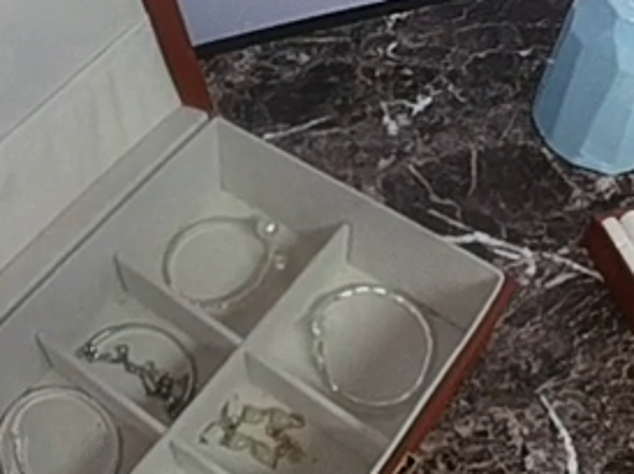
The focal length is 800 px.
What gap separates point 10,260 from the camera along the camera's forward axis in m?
0.340

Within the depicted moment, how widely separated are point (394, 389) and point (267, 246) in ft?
0.332

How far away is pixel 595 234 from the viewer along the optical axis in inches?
16.64

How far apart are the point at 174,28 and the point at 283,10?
196mm

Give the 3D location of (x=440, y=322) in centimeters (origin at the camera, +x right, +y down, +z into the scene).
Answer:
(6.2, 4.3, 39.6)

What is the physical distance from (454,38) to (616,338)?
9.52 inches

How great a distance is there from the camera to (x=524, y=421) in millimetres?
372

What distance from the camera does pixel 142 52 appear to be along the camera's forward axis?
36.9cm

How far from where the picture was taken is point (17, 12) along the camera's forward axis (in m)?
0.305

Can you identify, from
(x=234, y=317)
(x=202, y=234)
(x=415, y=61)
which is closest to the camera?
(x=234, y=317)

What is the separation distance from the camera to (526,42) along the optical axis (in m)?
0.538

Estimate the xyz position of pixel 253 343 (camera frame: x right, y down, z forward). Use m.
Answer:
(-0.029, 0.048, 0.357)

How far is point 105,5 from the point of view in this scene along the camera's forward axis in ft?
1.122

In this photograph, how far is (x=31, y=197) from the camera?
0.340 metres

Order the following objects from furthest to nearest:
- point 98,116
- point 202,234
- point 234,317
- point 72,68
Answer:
1. point 202,234
2. point 234,317
3. point 98,116
4. point 72,68

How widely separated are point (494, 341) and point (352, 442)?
0.099 meters

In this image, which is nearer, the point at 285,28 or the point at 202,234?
the point at 202,234

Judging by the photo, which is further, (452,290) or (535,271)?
(535,271)

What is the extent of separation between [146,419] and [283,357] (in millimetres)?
80

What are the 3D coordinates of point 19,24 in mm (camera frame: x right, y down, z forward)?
(-124, -88, 307)

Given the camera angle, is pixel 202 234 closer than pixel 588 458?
No

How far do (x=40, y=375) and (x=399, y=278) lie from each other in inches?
7.22

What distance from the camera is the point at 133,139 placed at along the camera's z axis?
15.09 inches
